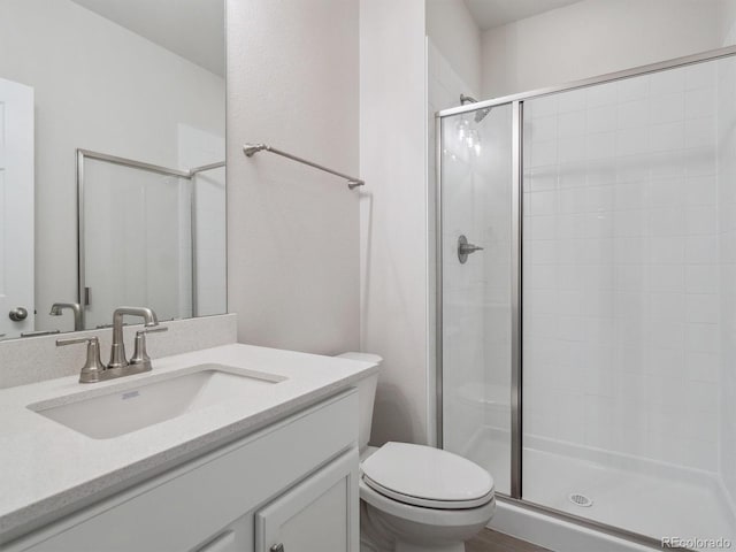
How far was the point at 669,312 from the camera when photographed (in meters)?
2.06

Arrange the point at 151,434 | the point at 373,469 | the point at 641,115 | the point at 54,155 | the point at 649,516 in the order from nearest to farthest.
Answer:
1. the point at 151,434
2. the point at 54,155
3. the point at 373,469
4. the point at 649,516
5. the point at 641,115

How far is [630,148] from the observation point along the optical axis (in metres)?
2.13

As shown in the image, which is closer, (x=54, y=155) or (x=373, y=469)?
(x=54, y=155)

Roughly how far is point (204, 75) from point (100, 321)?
0.79 m

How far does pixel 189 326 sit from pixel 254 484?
0.61 m

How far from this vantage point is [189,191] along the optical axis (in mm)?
1217

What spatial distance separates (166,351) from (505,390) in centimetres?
150

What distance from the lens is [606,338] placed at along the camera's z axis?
2215 millimetres

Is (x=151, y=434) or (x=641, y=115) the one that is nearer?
(x=151, y=434)

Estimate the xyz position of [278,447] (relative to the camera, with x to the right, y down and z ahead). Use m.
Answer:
(-0.17, 0.32, 0.76)

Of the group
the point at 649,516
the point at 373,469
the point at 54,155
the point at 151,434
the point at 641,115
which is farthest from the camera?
the point at 641,115

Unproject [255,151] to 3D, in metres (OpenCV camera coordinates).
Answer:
(-0.38, -0.43, 1.39)

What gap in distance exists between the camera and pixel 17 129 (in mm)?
858

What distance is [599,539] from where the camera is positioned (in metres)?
1.49

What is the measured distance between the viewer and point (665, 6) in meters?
2.11

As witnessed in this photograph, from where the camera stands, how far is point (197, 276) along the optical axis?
4.06ft

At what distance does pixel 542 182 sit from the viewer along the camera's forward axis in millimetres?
2350

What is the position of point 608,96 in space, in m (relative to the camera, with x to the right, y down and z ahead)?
(1.29, -0.97, 2.18)

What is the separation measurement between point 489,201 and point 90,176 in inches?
64.2

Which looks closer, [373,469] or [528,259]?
[373,469]

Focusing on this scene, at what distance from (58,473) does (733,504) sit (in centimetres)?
229

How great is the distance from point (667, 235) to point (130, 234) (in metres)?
2.36
